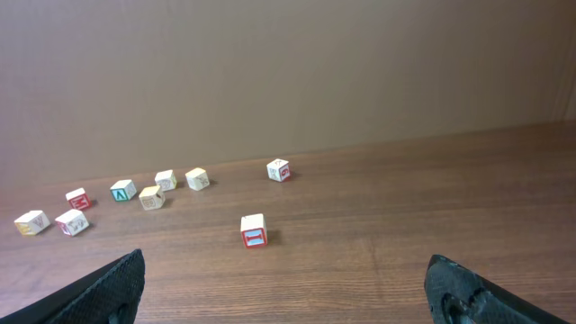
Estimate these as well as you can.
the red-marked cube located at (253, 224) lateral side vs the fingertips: left
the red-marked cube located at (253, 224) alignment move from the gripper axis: 4.4 cm to the left; 16.4 cm down
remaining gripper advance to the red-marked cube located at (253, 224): 24.3 cm
